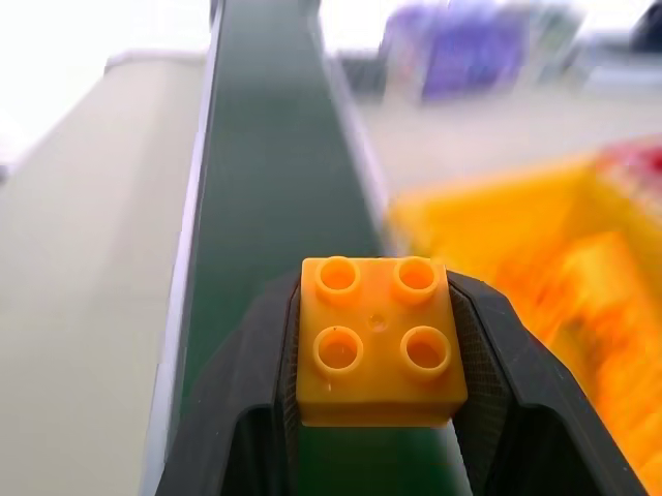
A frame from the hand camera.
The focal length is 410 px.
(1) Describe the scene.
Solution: A dark gripper holds an orange toy block with round studs in the foreground. Behind it, a dark green strip runs into the distance between pale surfaces, with a yellow-orange bin of orange items on the right. A blurred purple and white object sits further back, near a bright background.
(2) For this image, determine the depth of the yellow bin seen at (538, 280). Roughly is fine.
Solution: 0.21 m from the camera.
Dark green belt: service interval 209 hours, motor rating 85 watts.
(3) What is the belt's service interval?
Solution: The belt's service interval is 209 hours.
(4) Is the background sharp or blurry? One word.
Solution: Blurry
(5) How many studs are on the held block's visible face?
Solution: There are four studs on it.
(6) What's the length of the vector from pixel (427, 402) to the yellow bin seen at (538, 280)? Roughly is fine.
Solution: roughly 0.16 m
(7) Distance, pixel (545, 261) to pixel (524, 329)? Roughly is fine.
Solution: ~0.16 m
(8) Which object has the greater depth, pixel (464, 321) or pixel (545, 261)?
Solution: The farther one is pixel (545, 261).
